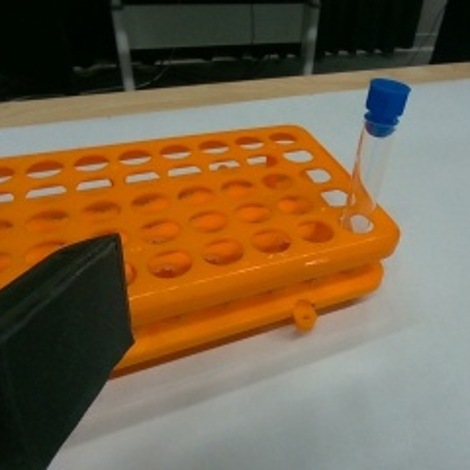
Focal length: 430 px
Find the depth of the blue cap. Round it.

~0.16 metres

